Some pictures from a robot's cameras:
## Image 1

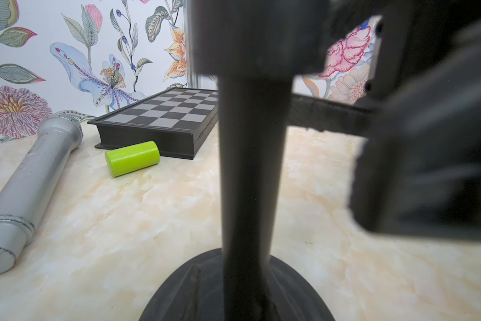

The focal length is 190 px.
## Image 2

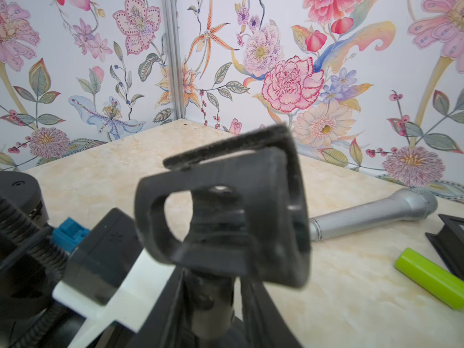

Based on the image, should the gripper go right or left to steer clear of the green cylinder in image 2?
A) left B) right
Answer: A) left
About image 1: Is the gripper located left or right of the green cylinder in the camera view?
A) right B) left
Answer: A) right
